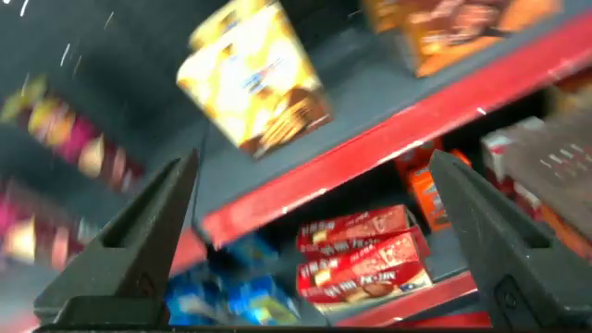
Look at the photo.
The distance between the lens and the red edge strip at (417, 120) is 322 millimetres.
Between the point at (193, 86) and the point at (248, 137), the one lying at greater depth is the point at (248, 137).
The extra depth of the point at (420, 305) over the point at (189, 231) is 211 millimetres.
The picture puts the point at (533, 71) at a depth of 297 millimetres.
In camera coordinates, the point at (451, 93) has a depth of 309 millimetres.
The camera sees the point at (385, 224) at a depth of 592 millimetres.
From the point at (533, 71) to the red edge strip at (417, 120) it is 118 millimetres.
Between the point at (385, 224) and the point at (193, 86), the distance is 442 millimetres.
